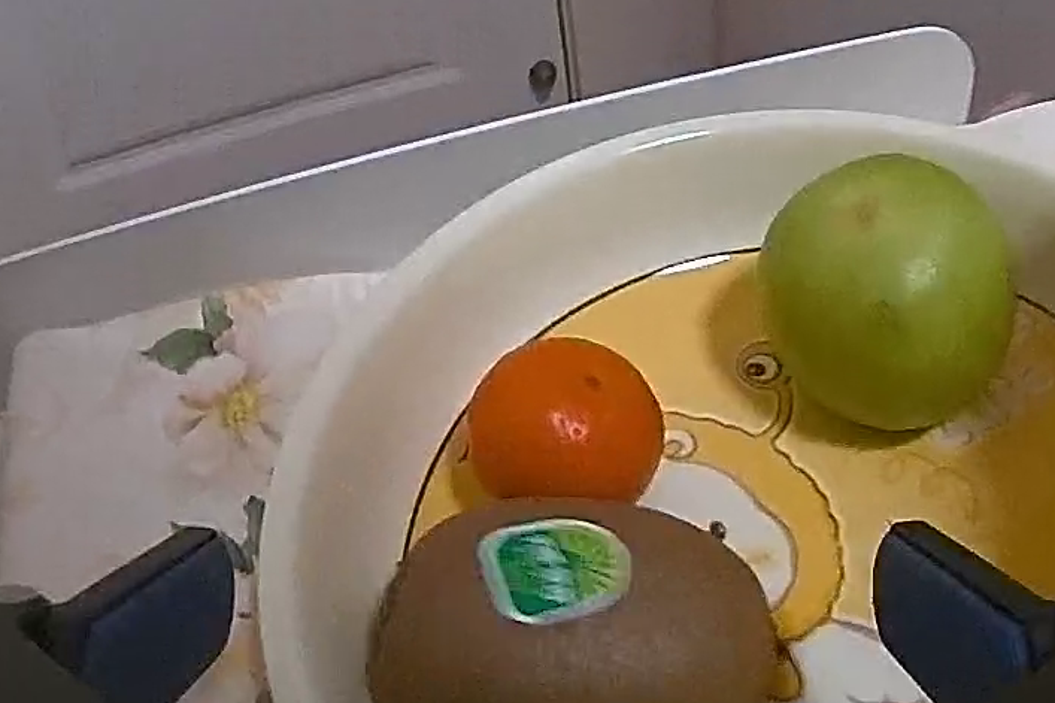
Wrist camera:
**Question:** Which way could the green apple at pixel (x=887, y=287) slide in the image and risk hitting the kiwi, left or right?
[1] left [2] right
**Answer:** 1

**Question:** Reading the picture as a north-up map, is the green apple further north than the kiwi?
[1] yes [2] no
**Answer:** 1

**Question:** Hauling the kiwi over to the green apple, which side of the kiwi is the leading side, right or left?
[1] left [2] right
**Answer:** 2

